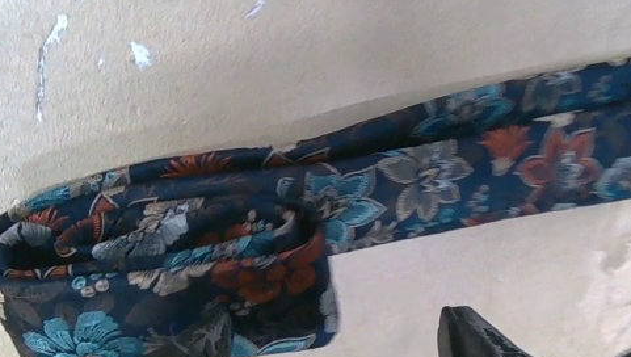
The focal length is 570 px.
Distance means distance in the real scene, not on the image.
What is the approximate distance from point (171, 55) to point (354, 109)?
6.0 cm

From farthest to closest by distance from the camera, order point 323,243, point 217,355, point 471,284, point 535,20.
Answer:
point 471,284
point 535,20
point 323,243
point 217,355

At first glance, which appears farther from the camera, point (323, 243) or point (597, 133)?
point (597, 133)

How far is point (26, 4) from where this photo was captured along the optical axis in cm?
16.3

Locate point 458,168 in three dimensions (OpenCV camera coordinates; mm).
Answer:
(49, -3, 191)

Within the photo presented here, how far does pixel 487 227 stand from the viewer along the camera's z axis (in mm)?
224

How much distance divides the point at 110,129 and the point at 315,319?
0.278 ft

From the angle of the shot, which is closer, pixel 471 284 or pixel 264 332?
pixel 264 332

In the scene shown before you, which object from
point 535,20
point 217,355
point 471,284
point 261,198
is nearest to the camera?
point 217,355

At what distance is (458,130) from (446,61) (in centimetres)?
2.4

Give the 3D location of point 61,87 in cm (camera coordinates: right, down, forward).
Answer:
(-7.2, -2.6, 17.2)

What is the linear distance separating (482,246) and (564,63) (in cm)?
7.8

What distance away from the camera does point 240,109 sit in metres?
0.185

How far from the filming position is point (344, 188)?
183mm

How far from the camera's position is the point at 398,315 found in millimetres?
227

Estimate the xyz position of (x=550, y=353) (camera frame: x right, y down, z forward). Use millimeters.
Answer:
(114, 85, 258)

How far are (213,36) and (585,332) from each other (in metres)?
0.218

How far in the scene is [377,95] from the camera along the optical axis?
0.195 metres

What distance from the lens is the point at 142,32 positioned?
172 millimetres

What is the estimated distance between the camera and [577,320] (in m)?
0.256

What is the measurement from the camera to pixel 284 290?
0.481 ft

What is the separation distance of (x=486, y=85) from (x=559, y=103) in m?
0.030

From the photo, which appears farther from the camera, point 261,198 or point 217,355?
point 261,198
